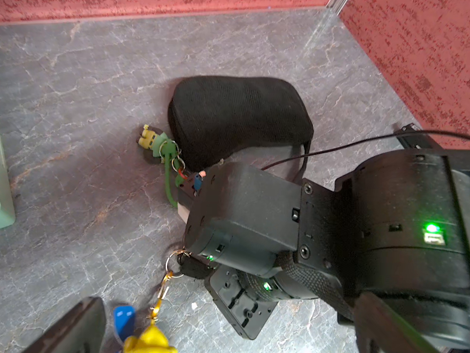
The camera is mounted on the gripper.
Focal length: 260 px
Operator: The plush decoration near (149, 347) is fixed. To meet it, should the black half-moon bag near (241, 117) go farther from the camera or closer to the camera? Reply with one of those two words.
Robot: closer
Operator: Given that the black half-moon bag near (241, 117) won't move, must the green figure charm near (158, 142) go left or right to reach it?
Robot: right
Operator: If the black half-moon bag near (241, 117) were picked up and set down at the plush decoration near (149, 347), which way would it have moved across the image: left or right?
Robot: left
